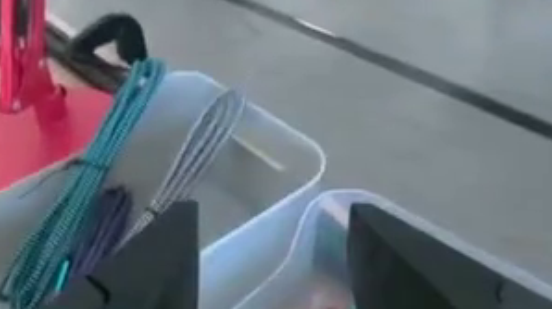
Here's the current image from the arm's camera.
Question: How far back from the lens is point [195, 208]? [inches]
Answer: Its depth is about 4.1 in.

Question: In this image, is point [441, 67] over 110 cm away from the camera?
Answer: yes

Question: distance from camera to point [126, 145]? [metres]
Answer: Approximately 0.357 m.

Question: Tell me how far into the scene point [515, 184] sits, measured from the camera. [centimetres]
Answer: That's 177.6 cm.

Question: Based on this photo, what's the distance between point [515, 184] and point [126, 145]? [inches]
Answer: They're about 63.4 in apart.

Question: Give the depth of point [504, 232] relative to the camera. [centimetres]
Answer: The camera is 163.3 cm from point [504, 232].

